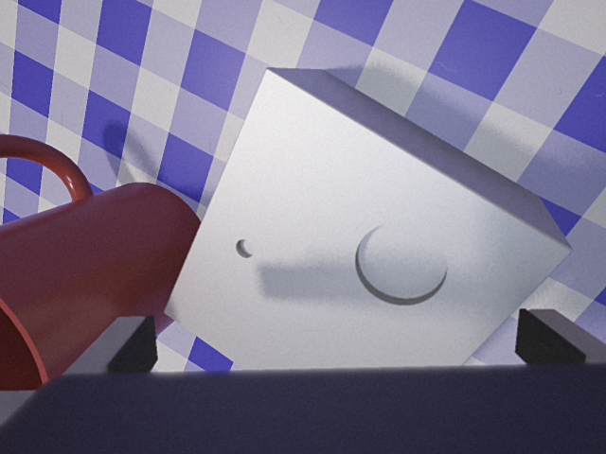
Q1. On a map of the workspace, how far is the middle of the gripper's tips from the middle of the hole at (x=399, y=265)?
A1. 1.7 centimeters

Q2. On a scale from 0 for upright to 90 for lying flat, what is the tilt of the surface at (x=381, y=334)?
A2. 90 deg

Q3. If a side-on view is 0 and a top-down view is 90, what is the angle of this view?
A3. 62 deg

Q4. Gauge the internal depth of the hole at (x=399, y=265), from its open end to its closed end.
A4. 0.5 centimeters

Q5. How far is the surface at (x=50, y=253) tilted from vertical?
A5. 0 deg

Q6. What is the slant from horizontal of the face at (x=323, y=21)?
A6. 0 deg

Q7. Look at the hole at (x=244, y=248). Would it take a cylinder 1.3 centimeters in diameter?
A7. No

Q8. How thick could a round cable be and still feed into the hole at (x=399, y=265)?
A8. 2.7 centimeters

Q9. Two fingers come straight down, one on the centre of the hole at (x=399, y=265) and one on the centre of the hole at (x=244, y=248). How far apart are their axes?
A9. 5.1 centimeters

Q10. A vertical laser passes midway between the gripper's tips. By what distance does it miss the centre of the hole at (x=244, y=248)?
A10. 4.0 centimeters

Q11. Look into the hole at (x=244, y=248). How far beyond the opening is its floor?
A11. 0.3 centimeters

